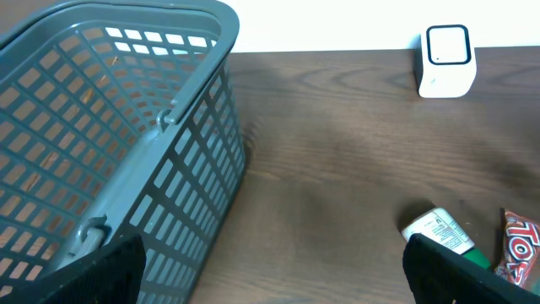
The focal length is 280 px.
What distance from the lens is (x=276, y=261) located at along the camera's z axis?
41.4 centimetres

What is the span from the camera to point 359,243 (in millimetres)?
410

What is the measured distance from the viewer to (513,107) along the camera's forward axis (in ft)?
1.623

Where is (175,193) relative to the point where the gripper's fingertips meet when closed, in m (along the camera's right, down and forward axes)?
(-0.094, 0.007, 0.174)

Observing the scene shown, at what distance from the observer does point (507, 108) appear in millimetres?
495

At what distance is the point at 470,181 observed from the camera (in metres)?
0.434

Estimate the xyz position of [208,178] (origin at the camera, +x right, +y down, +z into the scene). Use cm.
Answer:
(-7.7, 3.2, 33.3)

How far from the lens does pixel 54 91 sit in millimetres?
372

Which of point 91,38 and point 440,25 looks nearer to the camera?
point 91,38

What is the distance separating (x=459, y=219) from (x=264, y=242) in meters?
0.297

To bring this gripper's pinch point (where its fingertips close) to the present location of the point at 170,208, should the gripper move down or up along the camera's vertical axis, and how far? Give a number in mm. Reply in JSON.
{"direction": "down", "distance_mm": 21}

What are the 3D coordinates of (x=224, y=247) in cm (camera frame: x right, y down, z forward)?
(-7.5, 15.2, 43.6)

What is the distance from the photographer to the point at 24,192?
365mm

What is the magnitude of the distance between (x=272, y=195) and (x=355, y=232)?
0.146 m

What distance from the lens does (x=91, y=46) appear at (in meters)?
0.390

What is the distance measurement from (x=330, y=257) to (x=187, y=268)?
20.3cm

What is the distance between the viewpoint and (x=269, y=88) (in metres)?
0.611

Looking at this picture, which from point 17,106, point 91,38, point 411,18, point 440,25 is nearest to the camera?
point 17,106

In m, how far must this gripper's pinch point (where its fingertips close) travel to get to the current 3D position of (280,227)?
0.357

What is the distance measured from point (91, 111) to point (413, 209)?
53.1 centimetres

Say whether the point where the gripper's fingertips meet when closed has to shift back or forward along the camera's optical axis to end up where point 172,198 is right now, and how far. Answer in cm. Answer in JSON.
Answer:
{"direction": "forward", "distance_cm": 17.0}

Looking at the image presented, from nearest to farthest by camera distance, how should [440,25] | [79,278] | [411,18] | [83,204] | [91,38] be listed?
[79,278]
[91,38]
[83,204]
[440,25]
[411,18]

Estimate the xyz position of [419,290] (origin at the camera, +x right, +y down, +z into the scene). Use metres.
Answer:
(0.048, 0.045, 0.088)

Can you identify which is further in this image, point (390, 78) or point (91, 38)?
point (390, 78)

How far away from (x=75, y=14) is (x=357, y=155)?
47.1 centimetres

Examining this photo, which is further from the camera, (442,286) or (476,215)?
(476,215)

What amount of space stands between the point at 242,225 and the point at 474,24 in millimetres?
604
